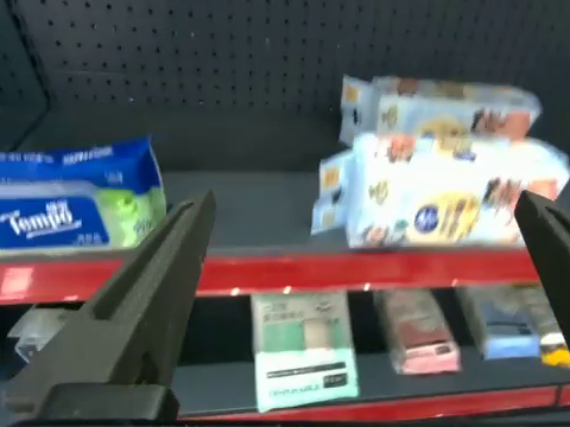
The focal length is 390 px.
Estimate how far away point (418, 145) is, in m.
0.393
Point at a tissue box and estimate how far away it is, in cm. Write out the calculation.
Position in the image: (436, 108)
Endpoints: (342, 110), (540, 110)
Span in the image = 540 - 342 = 198 px
True span ≈ 25.2 cm
Depth = focal length · true span / span in the image = 390 · 25.2 / 198 = 49.6 cm
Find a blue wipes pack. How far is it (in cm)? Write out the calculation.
Position in the image: (58, 201)
Endpoints: (56, 151), (64, 251)
Span in the image = √((64 - 56)² + (251 - 151)²) = 100 px
True span ≈ 9.2 cm
Depth = focal length · true span / span in the image = 390 · 9.2 / 100 = 35.9 cm
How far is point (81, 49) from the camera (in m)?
0.512
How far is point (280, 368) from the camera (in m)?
0.663
